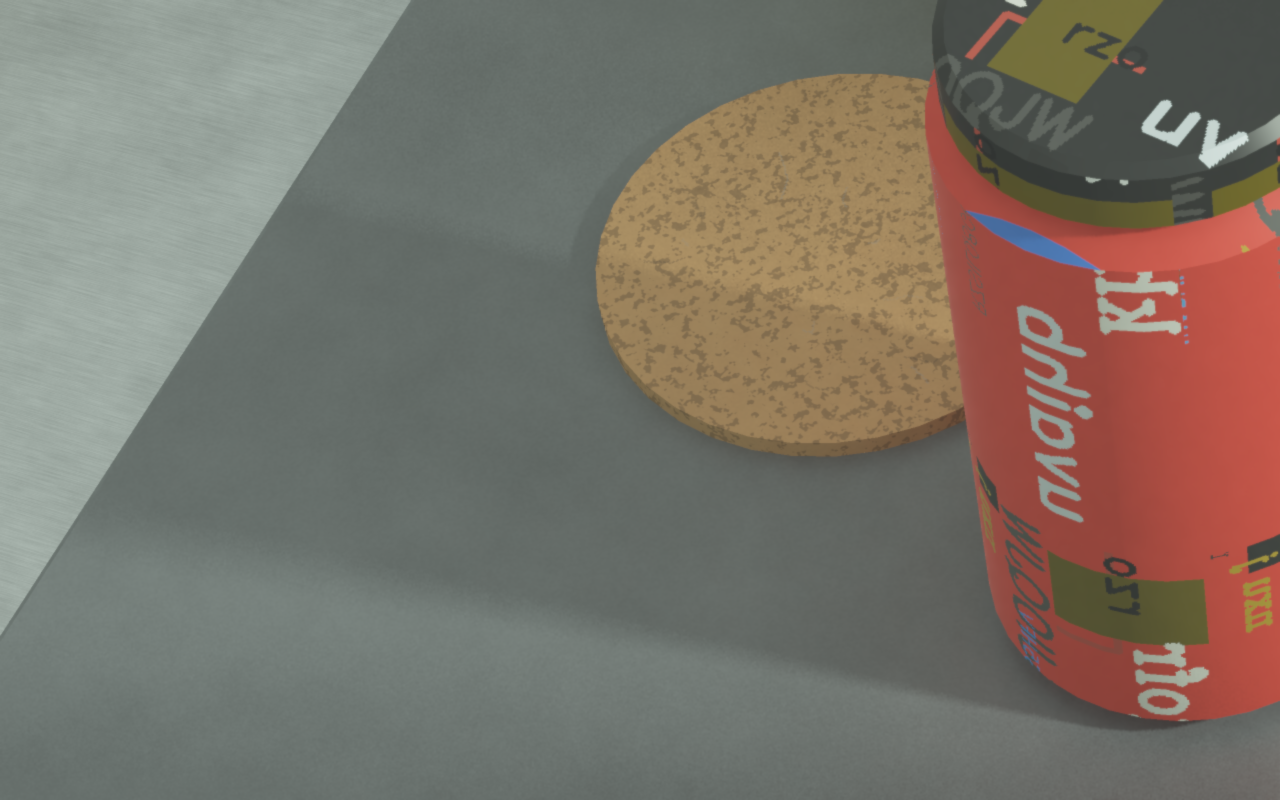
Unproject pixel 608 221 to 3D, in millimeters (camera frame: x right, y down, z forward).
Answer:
(-6, -35, 871)

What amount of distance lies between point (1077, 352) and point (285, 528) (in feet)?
0.639

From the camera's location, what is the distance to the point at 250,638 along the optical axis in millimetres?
825

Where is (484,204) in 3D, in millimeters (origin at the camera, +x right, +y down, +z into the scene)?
(-31, -39, 884)

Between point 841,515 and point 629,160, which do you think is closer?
point 841,515

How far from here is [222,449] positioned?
85.4cm

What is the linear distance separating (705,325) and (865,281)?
0.104 ft

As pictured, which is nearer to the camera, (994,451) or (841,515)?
(994,451)

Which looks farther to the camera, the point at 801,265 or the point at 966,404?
the point at 801,265

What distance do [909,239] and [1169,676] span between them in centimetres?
12.6

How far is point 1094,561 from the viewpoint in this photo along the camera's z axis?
0.746 meters

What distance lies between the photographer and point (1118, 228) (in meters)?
0.684

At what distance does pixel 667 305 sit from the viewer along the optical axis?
85.6 cm

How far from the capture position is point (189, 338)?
180.9 centimetres

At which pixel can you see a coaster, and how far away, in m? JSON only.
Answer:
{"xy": [789, 272], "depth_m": 0.856}

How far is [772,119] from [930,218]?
42 mm

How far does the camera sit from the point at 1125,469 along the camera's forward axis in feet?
2.373

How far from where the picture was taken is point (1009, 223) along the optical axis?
0.692 m
